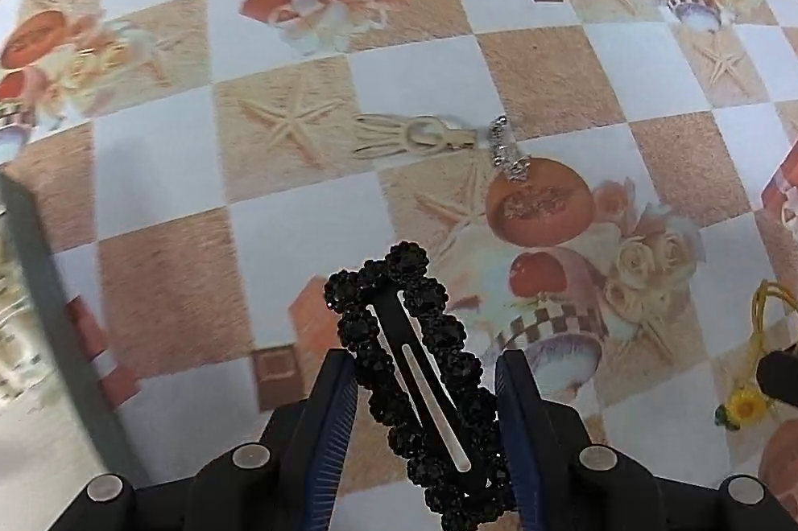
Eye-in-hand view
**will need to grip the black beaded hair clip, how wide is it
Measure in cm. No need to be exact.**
Best guess: 3 centimetres.

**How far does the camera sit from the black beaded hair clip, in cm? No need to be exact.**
Depth: 12 centimetres.

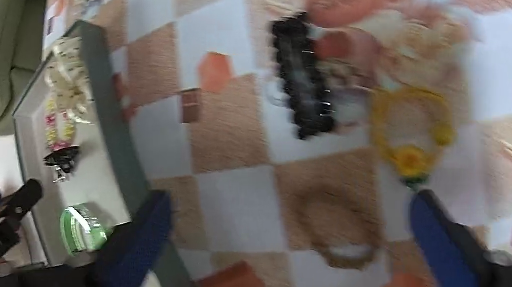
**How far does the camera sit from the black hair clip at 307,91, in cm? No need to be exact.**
Depth: 19 centimetres.

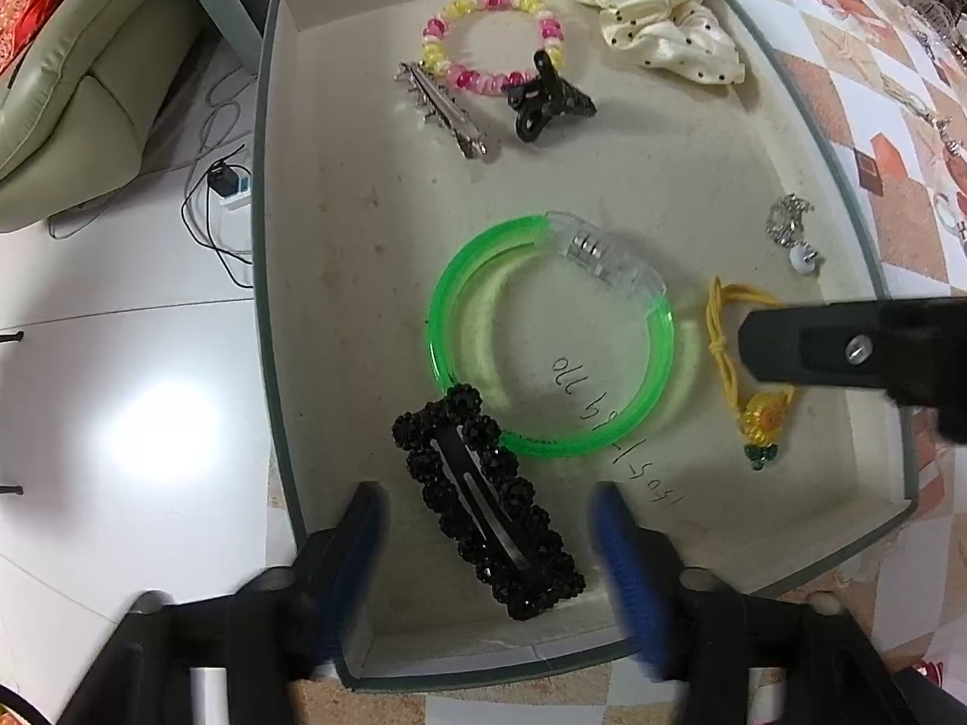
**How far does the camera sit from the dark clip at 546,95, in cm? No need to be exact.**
Depth: 14 centimetres.

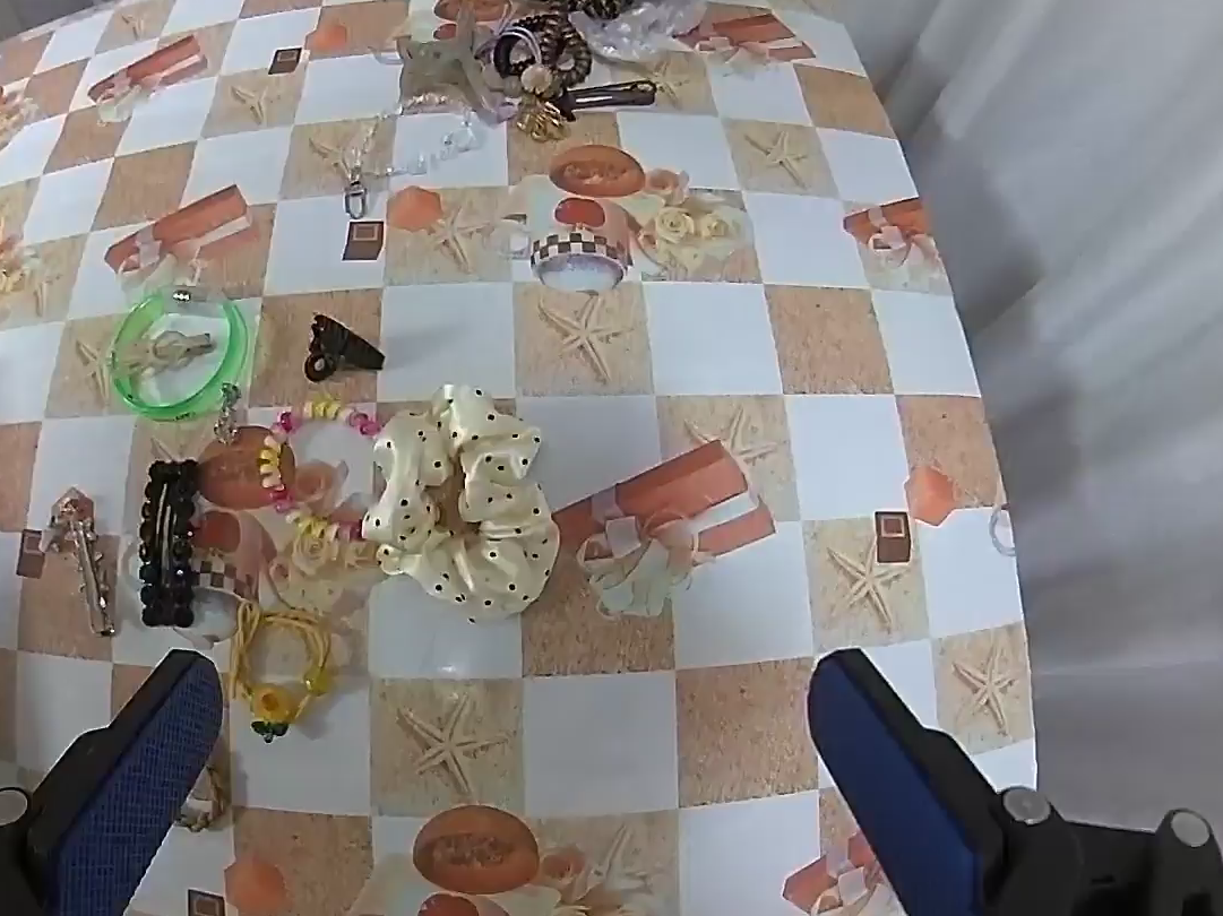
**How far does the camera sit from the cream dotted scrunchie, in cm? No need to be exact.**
Depth: 29 centimetres.

